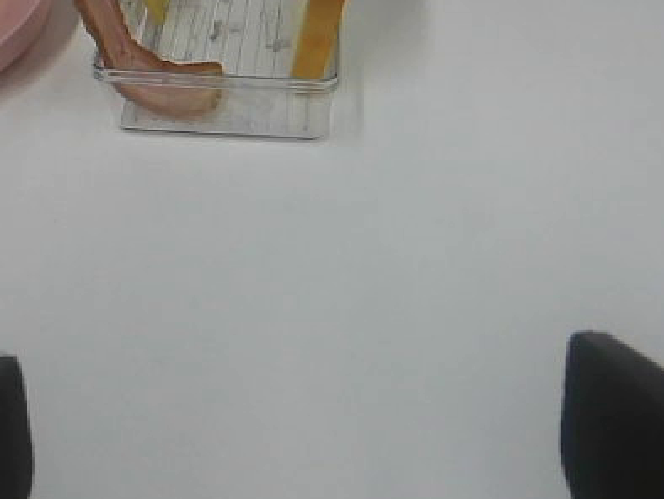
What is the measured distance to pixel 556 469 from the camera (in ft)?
1.23

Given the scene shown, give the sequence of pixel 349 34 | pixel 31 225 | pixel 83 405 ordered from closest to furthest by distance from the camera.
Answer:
pixel 83 405, pixel 31 225, pixel 349 34

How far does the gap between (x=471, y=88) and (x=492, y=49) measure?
0.132 feet

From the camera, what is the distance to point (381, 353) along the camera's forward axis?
1.313ft

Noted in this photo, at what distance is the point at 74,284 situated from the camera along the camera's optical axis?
1.356 feet

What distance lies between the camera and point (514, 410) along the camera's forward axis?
0.39 metres

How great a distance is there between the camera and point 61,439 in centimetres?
36.8

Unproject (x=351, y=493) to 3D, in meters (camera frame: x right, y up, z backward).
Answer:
(0.008, -0.101, -0.362)

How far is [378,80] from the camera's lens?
0.51 meters

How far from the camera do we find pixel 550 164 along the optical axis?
1.562 feet

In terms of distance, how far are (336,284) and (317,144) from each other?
3.72 inches

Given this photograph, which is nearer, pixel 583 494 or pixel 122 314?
pixel 583 494

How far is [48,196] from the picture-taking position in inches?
17.49

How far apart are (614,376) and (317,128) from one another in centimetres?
38.1

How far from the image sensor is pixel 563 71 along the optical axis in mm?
521

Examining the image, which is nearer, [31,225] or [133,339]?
[133,339]

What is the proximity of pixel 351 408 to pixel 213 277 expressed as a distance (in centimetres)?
9.5

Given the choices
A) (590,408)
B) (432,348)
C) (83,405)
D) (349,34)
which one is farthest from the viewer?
(349,34)

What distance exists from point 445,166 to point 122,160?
0.18 m

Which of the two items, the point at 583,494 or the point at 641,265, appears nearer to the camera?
the point at 583,494

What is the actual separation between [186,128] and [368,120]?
0.347 feet

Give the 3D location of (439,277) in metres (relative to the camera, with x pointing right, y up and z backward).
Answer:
(0.053, -0.014, -0.427)

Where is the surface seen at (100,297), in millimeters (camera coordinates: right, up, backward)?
(-113, -24, -410)
